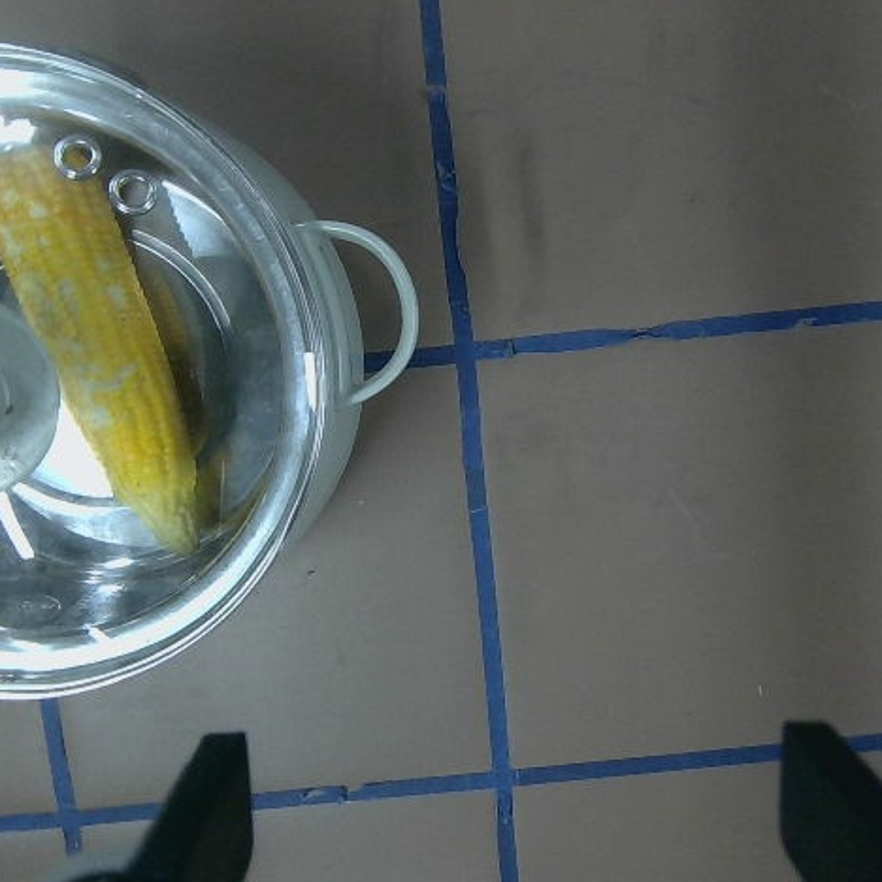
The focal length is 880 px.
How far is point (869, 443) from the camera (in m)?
0.460
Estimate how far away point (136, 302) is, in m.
0.372
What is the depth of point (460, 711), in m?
0.479
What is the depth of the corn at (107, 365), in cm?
36.4
